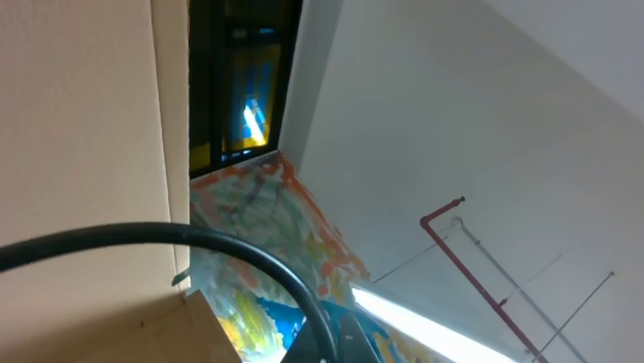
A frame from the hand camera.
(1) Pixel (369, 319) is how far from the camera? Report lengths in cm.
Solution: 241
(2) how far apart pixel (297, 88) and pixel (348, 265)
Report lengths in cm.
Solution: 126
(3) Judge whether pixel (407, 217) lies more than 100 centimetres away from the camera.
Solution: yes
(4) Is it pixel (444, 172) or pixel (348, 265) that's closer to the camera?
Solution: pixel (444, 172)
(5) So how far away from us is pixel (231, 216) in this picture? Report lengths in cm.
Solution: 258
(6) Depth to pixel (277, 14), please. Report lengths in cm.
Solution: 231
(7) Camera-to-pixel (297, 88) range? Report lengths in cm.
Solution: 270
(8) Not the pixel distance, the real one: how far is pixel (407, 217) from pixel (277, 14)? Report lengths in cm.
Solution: 143
